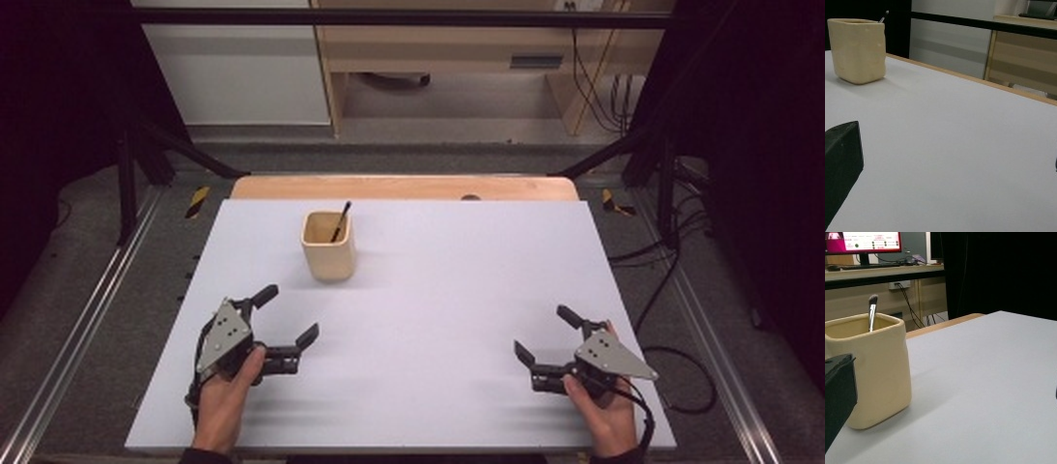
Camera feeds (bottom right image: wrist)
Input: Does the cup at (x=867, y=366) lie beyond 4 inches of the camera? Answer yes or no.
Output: yes
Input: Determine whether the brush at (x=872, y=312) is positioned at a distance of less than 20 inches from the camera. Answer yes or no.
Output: yes
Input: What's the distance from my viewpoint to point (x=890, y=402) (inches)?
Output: 9.3 inches
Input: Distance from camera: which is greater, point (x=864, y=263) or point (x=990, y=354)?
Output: point (x=864, y=263)
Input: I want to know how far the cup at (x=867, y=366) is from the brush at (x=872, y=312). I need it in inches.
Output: 3.4 inches
